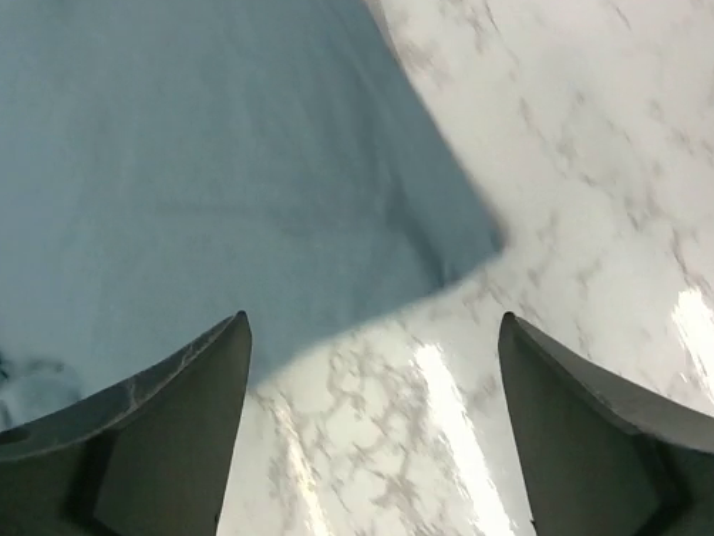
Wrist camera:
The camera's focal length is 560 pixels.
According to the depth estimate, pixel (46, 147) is 52.6 cm from the camera.
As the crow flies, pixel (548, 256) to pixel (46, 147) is 46.6 cm.
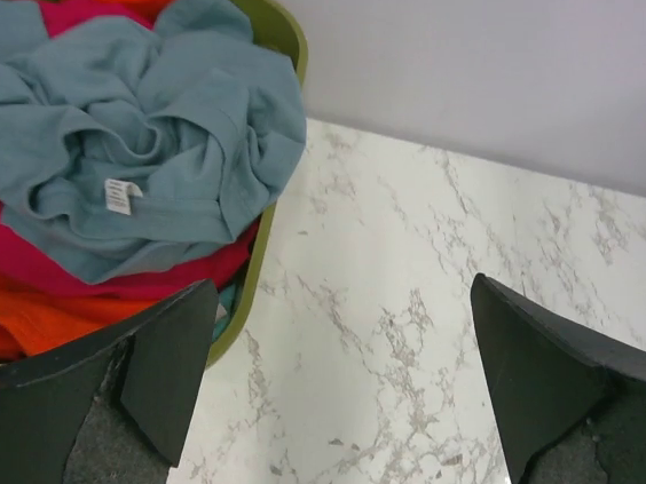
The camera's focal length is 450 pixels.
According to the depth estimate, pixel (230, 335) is 30.2 cm from the camera.
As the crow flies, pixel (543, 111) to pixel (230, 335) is 49.2 cm.
